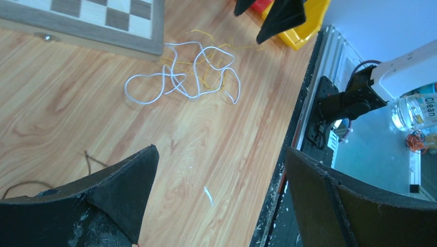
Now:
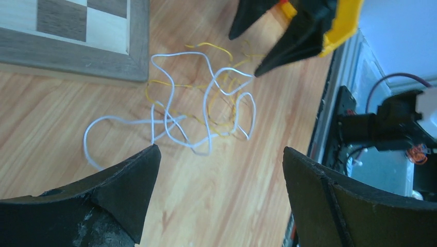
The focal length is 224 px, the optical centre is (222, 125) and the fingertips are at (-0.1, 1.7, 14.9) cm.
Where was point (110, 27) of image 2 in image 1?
[141, 24]
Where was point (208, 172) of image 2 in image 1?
[204, 121]
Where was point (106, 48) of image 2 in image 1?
[139, 35]
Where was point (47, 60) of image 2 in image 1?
[109, 39]
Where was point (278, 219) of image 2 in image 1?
[263, 169]
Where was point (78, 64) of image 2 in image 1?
[123, 42]
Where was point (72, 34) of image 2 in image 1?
[121, 27]
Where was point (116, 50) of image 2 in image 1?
[144, 36]
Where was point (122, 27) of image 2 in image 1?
[148, 25]
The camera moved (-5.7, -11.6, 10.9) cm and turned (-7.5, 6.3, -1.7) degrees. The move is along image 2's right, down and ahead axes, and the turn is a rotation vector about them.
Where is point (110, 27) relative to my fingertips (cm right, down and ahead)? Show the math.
Same point in image 1: (141, 24)
Lens distortion: small
Corrected for the turn = (141, 24) rotated by (7.5, -6.3, 1.7) degrees = (108, -23)
Parallax in y = -23 − 27 = -50 px
Pixels from centre = -23 − 125 = -148 px
Depth = (focal length × move down − pixels from centre × move ahead) / parallax = (224 × (-11.6) − (-148) × 10.9) / (-50) = (-2598.4 − (-1613.2)) / (-50) = -985.2 / (-50) = 19.7 cm
Right of the camera ≈ -9.9 cm
Down from the camera ≈ -8.8 cm
Offset = (right, down, depth) − fingertips = (-9.9, -8.8, 19.7) − (-0.1, 1.7, 14.9) = (-9.8, -10.5, 4.8) cm
Is that point where the fingertips would close? no
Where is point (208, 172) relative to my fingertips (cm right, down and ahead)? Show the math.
Same point in image 1: (204, 121)
Lens distortion: small
Corrected for the turn = (204, 121) rotated by (7.5, -6.3, 1.7) degrees = (179, 90)
Parallax in y = 90 − 172 = -82 px
Pixels from centre = 90 − 125 = -35 px
Depth = (focal length × move down − pixels from centre × move ahead) / parallax = (224 × (-11.6) − (-35) × 10.9) / (-82) = (-2598.4 − (-381.5)) / (-82) = -2216.9 / (-82) = 27.0 cm
Right of the camera = (x − centre x) × depth / focal length = (208 − 222) × 27.0 / 224 = -1.7 cm
Down from the camera = (y − centre y) × depth / focal length = (172 − 125) × 27.0 / 224 = 5.7 cm
Offset = (right, down, depth) − fingertips = (-1.7, 5.7, 27.0) − (-0.1, 1.7, 14.9) = (-1.6, 4.0, 12.1) cm
Is that point where the fingertips would close? no
